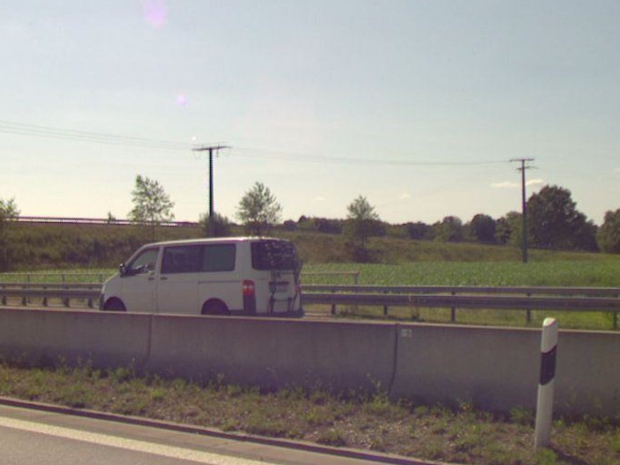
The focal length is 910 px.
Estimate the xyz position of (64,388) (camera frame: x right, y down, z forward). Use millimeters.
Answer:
(-2959, 1815, 10677)

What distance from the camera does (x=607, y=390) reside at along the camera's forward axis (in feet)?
25.4

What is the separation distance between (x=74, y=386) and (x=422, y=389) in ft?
14.5

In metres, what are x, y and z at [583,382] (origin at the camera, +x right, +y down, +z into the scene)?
(2.29, 1.23, 7.90)

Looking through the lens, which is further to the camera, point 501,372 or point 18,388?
point 18,388

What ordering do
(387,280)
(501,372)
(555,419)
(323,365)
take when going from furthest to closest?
(387,280)
(323,365)
(501,372)
(555,419)

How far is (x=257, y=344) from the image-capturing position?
10.0 m

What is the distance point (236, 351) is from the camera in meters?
10.2

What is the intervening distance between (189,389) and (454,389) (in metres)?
3.01

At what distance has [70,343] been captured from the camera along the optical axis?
39.1 feet

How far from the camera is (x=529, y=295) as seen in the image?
2195cm

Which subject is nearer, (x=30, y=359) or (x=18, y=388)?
(x=18, y=388)

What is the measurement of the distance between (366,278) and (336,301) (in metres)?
0.91

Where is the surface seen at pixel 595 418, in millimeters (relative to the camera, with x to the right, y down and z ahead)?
(2289, 1464, 7572)

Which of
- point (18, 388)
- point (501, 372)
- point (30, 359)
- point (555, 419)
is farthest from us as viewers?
point (30, 359)

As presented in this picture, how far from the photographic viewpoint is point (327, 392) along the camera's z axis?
9107 millimetres

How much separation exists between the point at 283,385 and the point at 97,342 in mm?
3226

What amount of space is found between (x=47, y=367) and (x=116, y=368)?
1296mm

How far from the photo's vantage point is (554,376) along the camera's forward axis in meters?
8.09

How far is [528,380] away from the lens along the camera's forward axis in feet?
26.8

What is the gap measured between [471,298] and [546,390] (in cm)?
1569

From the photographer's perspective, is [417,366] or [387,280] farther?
[387,280]

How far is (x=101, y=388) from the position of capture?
34.5 ft
